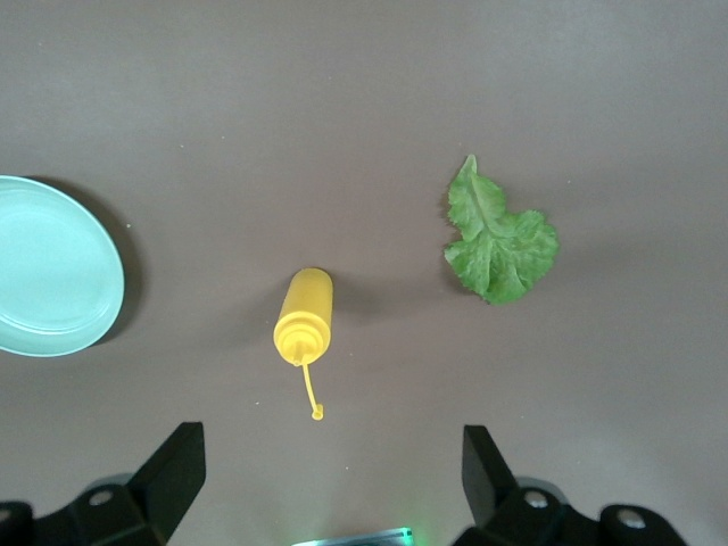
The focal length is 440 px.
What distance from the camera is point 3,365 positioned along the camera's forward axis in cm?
51.8

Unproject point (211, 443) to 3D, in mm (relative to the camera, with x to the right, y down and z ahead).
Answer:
(-202, 218, 566)

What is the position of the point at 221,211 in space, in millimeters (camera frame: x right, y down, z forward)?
(-156, -69, 472)

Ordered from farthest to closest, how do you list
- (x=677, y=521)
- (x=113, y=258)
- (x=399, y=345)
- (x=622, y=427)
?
(x=677, y=521) > (x=622, y=427) > (x=399, y=345) > (x=113, y=258)

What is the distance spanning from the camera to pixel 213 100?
0.437 meters

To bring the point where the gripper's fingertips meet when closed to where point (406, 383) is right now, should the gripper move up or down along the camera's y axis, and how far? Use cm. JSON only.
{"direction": "down", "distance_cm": 7.7}

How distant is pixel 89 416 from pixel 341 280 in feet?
1.194

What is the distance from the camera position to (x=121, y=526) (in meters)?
0.095

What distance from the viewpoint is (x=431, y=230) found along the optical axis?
1.609 ft

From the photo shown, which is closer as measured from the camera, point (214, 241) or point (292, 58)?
point (292, 58)

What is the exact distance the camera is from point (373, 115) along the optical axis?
449mm

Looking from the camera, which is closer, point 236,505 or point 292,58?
point 292,58

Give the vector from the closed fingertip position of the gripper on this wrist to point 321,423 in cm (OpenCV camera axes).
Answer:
(-4.8, 13.2, 40.1)

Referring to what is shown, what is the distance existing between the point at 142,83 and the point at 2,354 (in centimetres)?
36.0

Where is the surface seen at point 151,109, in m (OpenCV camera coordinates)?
(-0.215, -0.165, 0.437)

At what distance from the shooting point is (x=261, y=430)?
22.20 inches

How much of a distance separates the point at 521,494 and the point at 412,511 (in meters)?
0.585

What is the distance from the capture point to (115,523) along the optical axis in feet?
0.314

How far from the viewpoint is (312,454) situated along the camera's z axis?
22.82 inches

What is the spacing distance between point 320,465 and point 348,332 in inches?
7.89

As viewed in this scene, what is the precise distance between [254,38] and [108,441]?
0.513m

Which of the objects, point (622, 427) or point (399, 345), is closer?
point (399, 345)

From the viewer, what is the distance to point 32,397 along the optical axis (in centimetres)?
53.3

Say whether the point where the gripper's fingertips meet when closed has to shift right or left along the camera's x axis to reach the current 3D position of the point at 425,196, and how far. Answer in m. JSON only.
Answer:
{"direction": "right", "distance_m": 0.075}

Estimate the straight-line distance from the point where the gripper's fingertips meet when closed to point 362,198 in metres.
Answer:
0.342

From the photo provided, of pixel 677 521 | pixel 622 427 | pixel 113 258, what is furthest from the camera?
pixel 677 521

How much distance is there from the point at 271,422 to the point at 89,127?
0.391 metres
